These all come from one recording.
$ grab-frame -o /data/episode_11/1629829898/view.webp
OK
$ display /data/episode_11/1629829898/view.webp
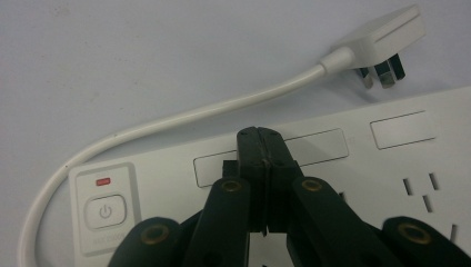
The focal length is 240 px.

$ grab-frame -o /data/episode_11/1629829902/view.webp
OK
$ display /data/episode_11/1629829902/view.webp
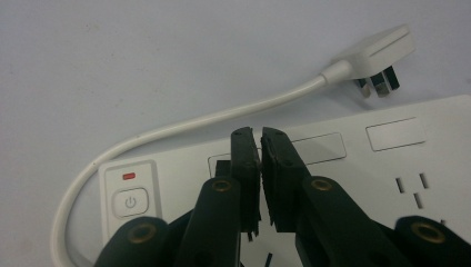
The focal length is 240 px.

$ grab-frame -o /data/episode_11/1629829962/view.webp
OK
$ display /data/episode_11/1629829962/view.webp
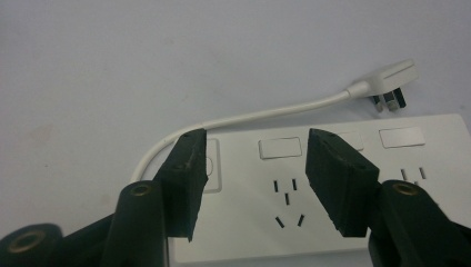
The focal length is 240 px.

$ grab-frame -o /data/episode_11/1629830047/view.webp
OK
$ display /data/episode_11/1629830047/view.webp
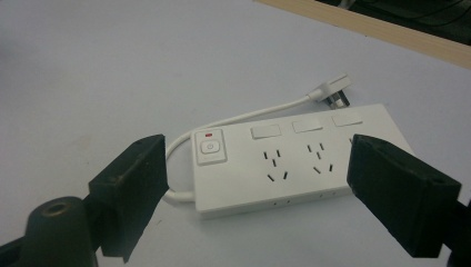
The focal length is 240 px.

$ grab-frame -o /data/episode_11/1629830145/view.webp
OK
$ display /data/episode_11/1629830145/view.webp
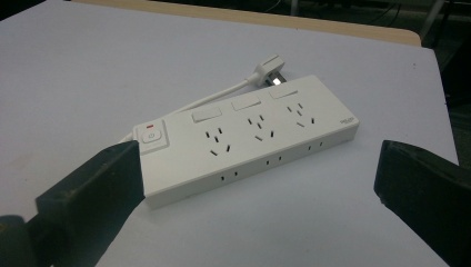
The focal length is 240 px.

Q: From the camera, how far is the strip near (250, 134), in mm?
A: 230 mm
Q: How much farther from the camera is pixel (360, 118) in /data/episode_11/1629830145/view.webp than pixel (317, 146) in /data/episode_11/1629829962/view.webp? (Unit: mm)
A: 173 mm
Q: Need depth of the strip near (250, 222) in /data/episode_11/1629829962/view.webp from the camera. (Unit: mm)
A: 158 mm
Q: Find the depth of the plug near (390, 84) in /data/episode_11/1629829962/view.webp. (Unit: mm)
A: 176 mm
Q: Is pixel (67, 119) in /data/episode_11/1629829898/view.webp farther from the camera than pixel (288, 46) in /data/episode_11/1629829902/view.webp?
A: no
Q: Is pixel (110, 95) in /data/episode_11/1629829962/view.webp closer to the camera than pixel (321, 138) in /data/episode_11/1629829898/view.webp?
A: no
